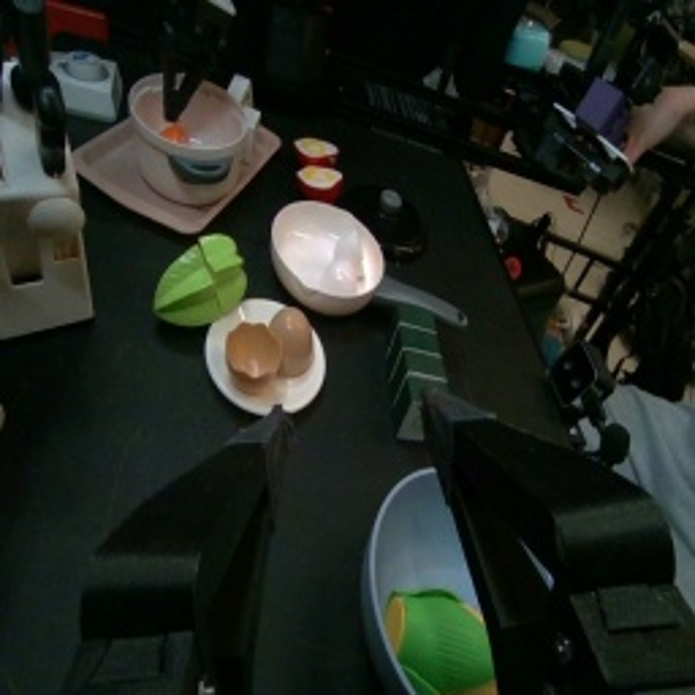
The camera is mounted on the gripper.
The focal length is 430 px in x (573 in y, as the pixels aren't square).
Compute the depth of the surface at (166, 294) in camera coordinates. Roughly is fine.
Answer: 0.34 meters
